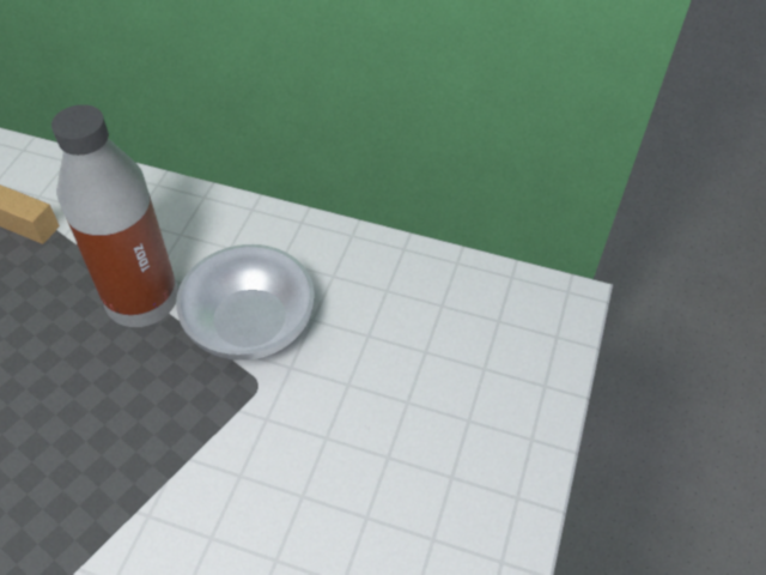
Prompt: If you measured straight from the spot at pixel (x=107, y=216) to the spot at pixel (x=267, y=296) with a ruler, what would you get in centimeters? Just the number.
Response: 14.8

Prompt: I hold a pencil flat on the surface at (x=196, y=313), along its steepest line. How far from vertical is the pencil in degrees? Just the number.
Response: 47

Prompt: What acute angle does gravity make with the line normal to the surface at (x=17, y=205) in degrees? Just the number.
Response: 0

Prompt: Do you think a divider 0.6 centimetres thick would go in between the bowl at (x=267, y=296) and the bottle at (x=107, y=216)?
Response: yes

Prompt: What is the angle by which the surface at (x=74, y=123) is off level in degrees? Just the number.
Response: 0

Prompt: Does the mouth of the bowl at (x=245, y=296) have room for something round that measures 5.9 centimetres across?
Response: yes

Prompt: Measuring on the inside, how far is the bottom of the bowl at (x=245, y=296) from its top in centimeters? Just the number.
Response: 2.6

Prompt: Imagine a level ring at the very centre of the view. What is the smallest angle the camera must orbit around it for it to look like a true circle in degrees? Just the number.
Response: 37

